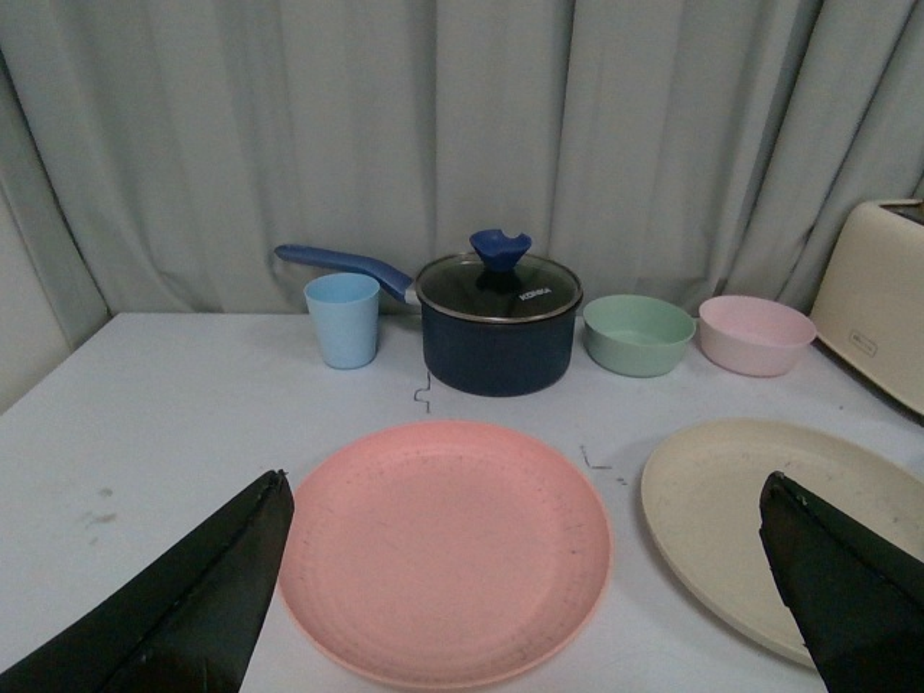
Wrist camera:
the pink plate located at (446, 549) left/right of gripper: left
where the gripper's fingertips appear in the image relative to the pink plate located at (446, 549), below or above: above
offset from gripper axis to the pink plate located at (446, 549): left: 0.8 inches and down: 10.0 inches
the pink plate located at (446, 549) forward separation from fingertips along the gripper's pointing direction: 8.1 inches
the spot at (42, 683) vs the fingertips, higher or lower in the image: lower
